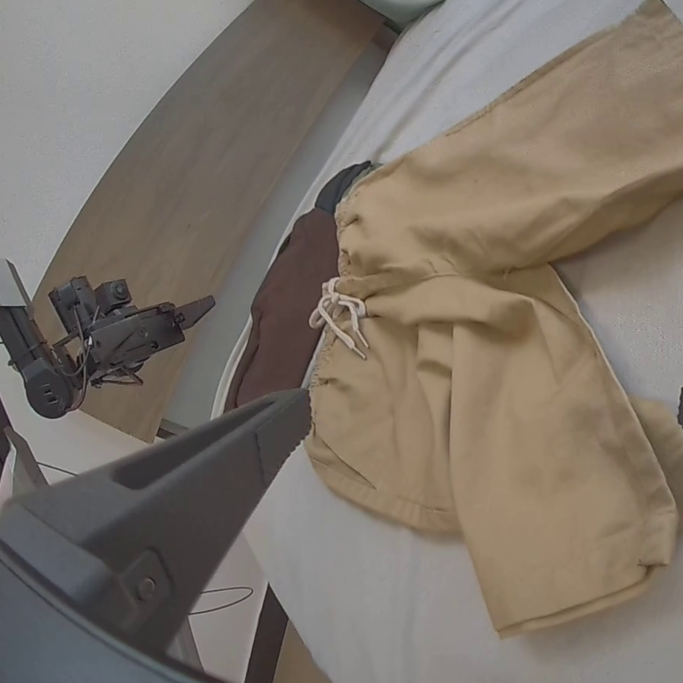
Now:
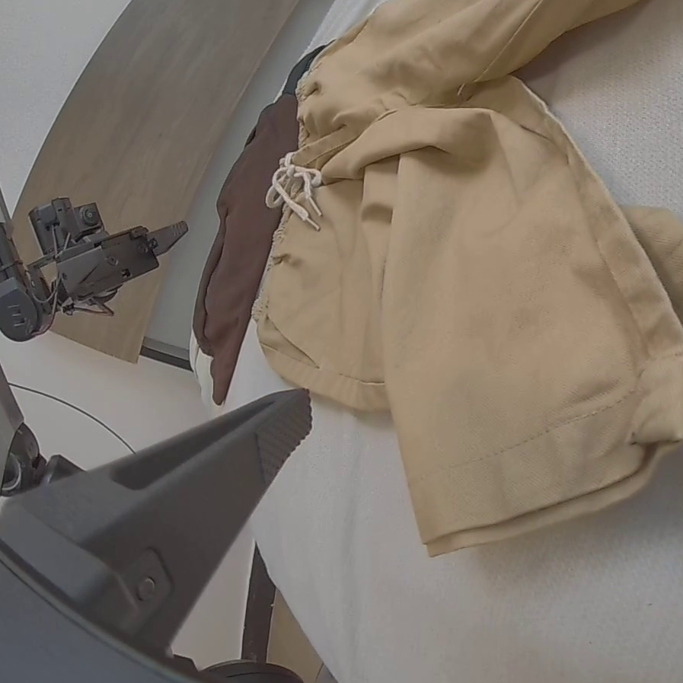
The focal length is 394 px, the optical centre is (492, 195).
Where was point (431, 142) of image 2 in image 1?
[482, 319]
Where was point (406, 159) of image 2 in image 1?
[459, 328]
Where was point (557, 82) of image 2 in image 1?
[584, 274]
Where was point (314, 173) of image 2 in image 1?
[358, 303]
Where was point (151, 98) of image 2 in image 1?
[182, 189]
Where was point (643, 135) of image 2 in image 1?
[651, 338]
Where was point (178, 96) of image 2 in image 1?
[209, 189]
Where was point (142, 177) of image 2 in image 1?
[170, 265]
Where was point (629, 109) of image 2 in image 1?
[642, 314]
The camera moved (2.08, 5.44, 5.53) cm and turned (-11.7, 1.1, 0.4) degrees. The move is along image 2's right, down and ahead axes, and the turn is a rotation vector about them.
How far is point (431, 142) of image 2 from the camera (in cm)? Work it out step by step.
In image 1: (482, 319)
Lens distortion: small
Corrected for the turn = (482, 319) rotated by (11.7, -1.1, -0.4) degrees = (476, 235)
Parallax in y = 235 - 142 = 93 px
Pixels from centre = 235 - 195 = 40 px
Depth = (focal length * move down - pixels from centre * move ahead) / parallax = (394 * 5.44 - 40 * 5.53) / 93 = (2143.36 - 221.2) / 93 = 1922.16 / 93 = 20.7 cm
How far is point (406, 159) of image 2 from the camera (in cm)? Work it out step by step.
In image 1: (459, 328)
Lens distortion: small
Corrected for the turn = (459, 328) rotated by (11.7, -1.1, -0.4) degrees = (454, 243)
Parallax in y = 243 - 159 = 84 px
Pixels from centre = 243 - 195 = 48 px
Depth = (focal length * move down - pixels from centre * move ahead) / parallax = (394 * 5.44 - 48 * 5.53) / 84 = (2143.36 - 265.44) / 84 = 1877.92 / 84 = 22.4 cm
